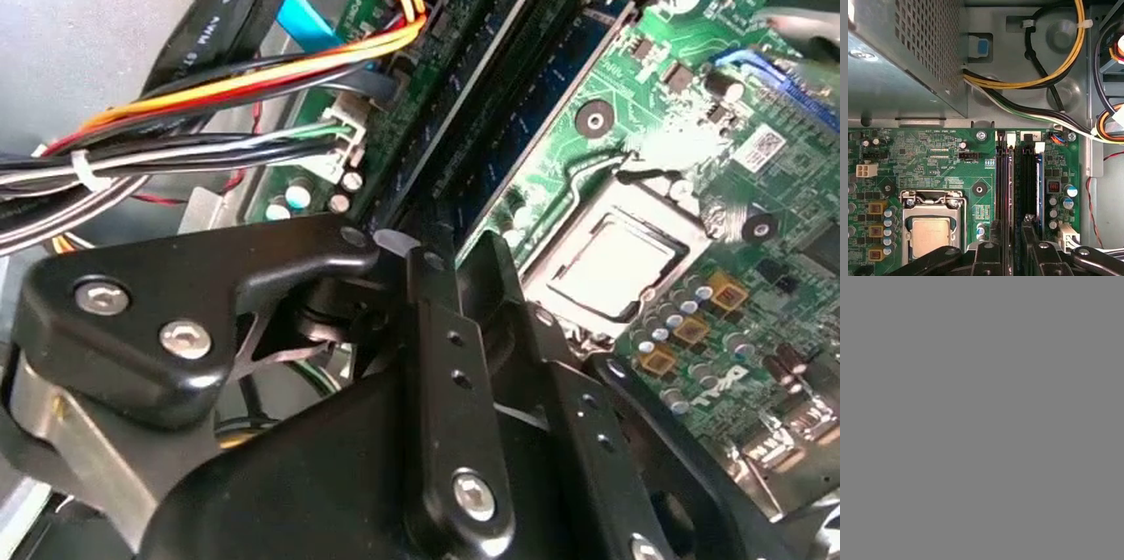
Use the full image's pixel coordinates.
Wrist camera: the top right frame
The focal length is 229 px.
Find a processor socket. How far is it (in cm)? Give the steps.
Location: (933, 230)
Edges: (910, 238), (950, 238)
Apparent span = 950 - 910 = 40 px
Physical span ≈ 3.1 cm
Distance = focal length · physical span / apparent span = 229 · 3.1 / 40 = 17.7 cm
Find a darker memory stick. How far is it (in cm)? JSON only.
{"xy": [1032, 184], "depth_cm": 17.0}
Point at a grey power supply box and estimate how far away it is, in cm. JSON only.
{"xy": [883, 57], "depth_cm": 5.9}
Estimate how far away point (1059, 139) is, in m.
0.177
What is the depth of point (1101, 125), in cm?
16.0
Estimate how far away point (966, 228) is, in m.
0.181
